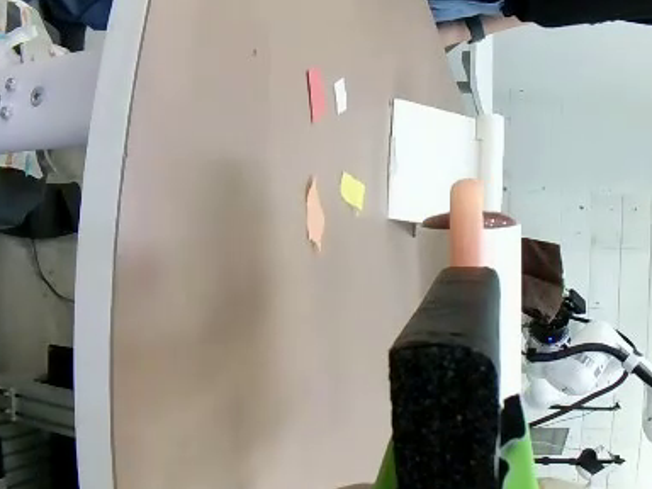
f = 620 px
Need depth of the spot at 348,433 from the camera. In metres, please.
That's 0.412 m.
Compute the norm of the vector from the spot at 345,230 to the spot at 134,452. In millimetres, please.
About 234 mm.
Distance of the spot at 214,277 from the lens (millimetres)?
Estimated at 234 mm.
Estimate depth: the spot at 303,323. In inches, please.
12.9 in.
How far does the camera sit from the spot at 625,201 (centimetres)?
Its depth is about 371.0 cm.
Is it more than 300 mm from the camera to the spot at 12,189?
Yep
